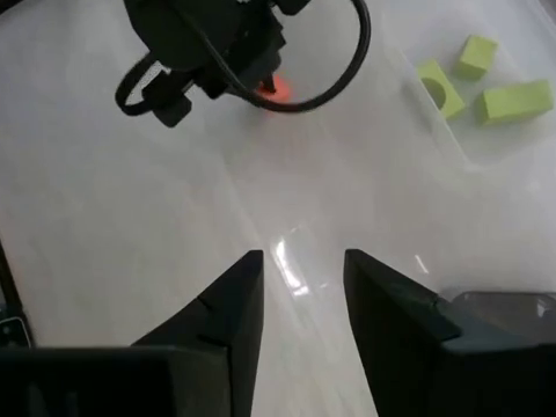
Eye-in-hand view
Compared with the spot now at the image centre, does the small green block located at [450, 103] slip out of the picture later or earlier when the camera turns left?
earlier
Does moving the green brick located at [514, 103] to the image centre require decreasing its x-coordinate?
yes
